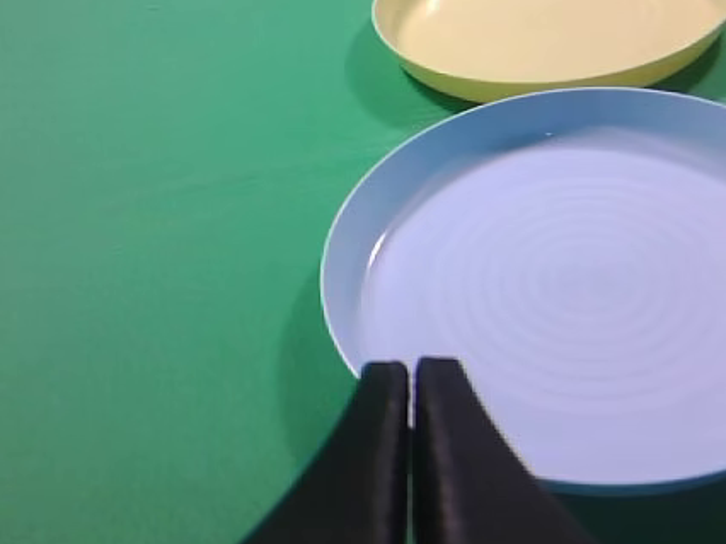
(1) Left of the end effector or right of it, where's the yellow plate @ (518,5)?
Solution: right
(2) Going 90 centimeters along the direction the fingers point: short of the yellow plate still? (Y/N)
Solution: N
